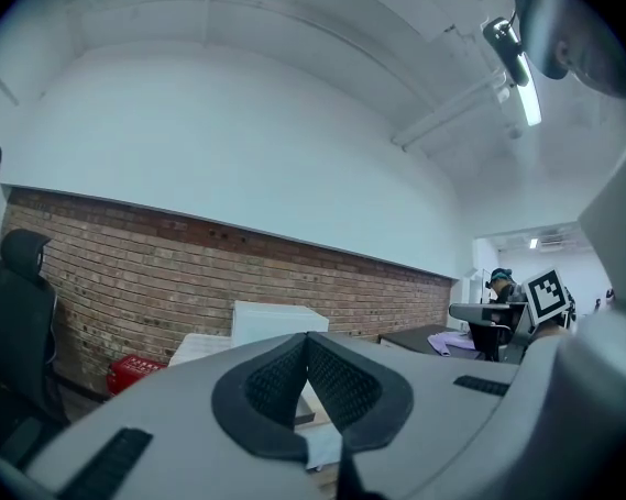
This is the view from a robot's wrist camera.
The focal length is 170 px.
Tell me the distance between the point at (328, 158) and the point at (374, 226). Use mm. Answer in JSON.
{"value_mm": 659}
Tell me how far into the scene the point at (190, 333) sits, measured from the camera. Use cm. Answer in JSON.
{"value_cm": 80}
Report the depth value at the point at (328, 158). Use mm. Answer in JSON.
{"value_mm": 1205}
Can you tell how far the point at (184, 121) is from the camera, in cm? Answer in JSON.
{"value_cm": 73}
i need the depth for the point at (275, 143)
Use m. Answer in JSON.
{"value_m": 1.01}
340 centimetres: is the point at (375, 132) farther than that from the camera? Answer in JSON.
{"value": false}
